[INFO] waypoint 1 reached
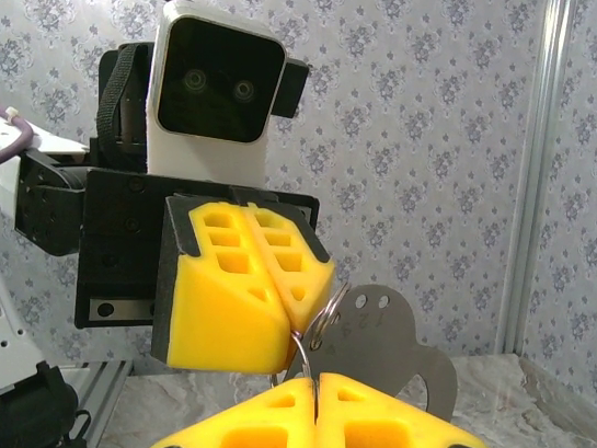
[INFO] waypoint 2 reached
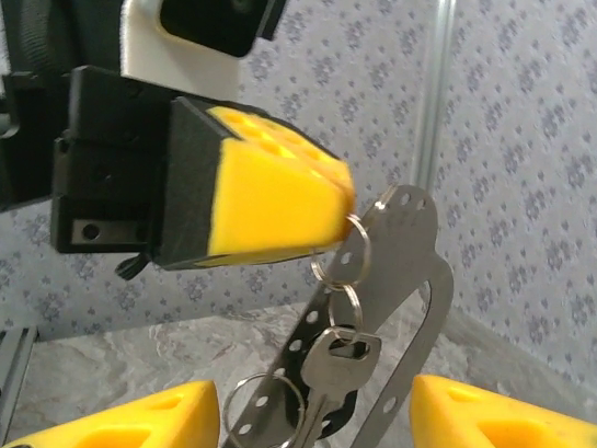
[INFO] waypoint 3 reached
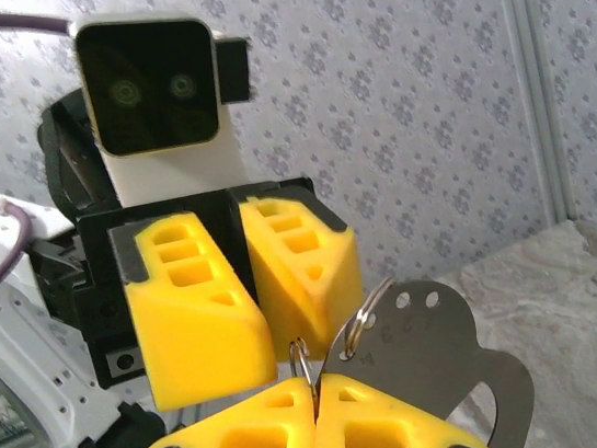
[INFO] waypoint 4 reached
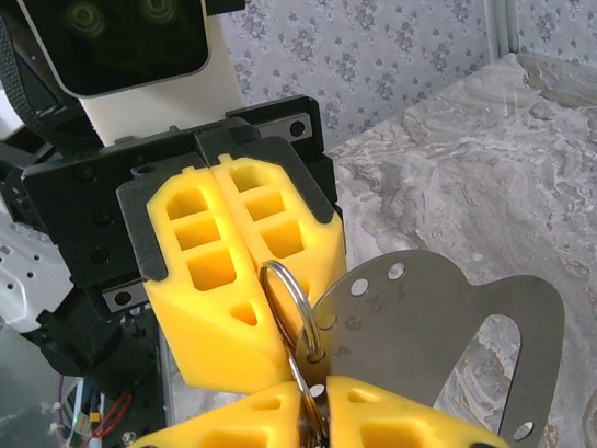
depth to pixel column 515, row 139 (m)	0.573
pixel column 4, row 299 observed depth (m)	0.382
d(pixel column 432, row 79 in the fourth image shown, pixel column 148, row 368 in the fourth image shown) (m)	0.686
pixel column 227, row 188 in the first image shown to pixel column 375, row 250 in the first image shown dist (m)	0.635
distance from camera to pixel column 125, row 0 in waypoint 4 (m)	0.113
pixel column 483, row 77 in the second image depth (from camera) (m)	0.760
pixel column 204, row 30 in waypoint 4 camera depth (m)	0.128
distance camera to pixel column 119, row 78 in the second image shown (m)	0.147
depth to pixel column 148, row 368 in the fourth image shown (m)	0.494
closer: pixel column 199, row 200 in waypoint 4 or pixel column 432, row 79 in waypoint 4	pixel column 199, row 200 in waypoint 4
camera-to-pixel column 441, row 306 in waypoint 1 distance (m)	0.829
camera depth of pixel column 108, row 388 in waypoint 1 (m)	0.654
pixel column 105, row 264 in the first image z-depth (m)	0.164
